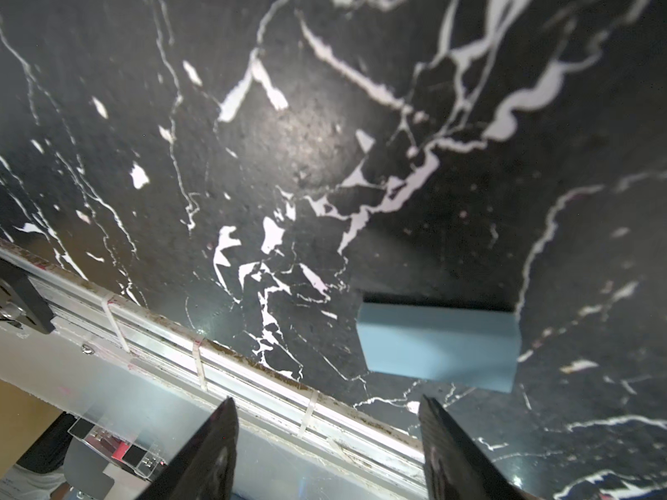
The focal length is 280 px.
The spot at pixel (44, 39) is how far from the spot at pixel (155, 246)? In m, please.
~0.064 m
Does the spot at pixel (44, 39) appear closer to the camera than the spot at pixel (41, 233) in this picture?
yes
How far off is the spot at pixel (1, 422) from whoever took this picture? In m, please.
~0.782 m
